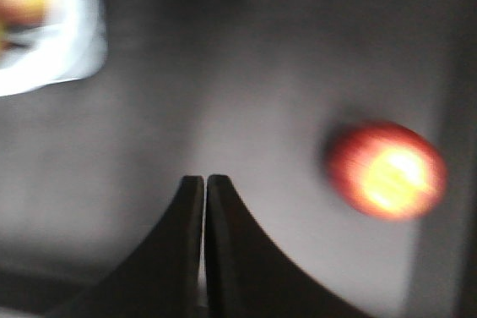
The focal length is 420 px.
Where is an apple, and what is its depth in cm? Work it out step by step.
Pixel: (387, 172)
Edges: (365, 213), (407, 129)
Size in pixels = √((407 − 365)² + (213 − 129)²) = 94 px
Actual size ≈ 7.2 cm
Distance from the camera = focal length × actual size / size in pixels = 420 × 7.2 / 94 = 32.2 cm
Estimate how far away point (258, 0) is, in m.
0.402
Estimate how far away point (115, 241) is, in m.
0.386
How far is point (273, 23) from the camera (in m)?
0.400
